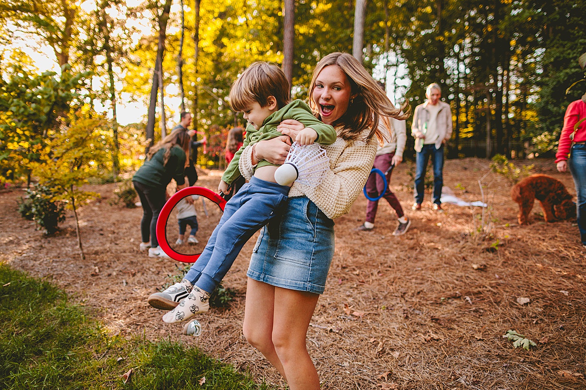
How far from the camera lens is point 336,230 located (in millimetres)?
6285

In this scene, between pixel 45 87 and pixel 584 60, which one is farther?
pixel 45 87

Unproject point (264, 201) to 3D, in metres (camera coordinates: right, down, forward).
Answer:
(-0.13, 0.03, 1.46)

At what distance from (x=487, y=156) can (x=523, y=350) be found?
1468cm

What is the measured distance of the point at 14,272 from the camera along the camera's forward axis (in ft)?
14.1

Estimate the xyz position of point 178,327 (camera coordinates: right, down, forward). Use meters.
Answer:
(-1.11, 1.29, 3.30)

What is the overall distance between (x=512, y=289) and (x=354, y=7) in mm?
16243

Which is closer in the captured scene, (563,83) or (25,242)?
(25,242)

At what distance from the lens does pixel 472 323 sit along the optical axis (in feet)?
10.5

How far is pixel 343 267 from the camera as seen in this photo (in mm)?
4657

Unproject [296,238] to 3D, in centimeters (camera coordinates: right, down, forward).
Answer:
(2, 19, 147)

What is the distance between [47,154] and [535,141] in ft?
39.5

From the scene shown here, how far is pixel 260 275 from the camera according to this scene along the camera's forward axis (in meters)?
1.55

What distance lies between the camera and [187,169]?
582cm

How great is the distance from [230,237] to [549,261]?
4385 millimetres

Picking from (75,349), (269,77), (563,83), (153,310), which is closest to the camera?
(269,77)

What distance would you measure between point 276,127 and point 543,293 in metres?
3.54

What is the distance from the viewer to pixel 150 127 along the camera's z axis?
1214 centimetres

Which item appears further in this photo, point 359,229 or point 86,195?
point 359,229

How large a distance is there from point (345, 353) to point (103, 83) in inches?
396

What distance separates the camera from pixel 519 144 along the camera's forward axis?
670 inches

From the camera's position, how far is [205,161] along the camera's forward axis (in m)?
19.5

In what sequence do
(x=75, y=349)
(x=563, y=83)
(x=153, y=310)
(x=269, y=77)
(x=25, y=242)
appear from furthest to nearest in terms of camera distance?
(x=563, y=83)
(x=25, y=242)
(x=153, y=310)
(x=75, y=349)
(x=269, y=77)
